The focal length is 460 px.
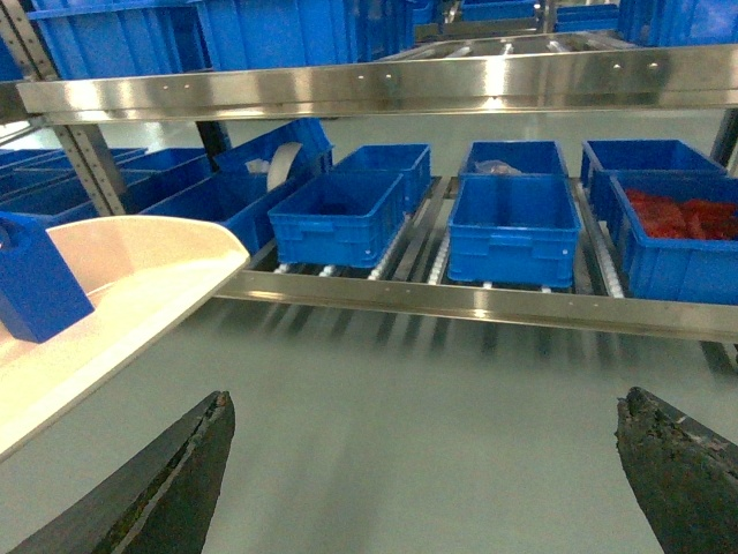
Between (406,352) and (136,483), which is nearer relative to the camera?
(136,483)

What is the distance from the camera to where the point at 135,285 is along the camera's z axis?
375mm

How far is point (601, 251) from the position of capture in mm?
1329

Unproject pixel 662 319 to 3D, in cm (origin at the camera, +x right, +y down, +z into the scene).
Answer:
(67.1, 7.4, 107.6)

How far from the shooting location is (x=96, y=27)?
1025 millimetres

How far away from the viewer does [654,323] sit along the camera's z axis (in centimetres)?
108.5

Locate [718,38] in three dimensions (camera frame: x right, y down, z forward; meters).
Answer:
(0.577, -0.421, 0.773)

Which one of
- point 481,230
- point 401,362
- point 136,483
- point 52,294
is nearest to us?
point 136,483

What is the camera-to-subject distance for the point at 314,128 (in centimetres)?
193.9

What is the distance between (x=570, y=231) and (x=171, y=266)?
94.3 cm

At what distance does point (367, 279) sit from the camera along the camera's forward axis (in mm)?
1246

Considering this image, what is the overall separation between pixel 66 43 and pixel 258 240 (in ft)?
2.20

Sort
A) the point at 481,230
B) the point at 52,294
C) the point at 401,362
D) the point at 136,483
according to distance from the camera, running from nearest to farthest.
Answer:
the point at 136,483, the point at 52,294, the point at 481,230, the point at 401,362

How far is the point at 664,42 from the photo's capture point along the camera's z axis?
0.80 m

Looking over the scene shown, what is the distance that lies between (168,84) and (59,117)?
392mm

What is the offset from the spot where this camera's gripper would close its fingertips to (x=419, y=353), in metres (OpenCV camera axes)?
(0.128, 0.194, 1.408)

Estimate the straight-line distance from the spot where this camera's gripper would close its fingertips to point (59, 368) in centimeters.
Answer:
29.1

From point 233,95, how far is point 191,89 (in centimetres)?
10.2

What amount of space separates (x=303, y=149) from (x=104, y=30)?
0.87m

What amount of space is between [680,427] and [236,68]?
1098 mm

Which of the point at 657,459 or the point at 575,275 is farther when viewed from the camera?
the point at 575,275

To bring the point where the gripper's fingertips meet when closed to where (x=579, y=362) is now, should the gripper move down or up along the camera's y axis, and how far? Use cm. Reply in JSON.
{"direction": "down", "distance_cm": 20.5}

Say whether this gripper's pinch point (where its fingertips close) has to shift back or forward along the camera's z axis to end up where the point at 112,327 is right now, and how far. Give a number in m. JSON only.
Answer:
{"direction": "forward", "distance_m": 0.229}

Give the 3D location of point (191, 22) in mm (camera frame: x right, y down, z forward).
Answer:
(-424, -608, 1047)

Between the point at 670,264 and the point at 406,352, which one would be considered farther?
the point at 406,352

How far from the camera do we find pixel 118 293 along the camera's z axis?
369mm

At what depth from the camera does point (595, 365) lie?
137.5cm
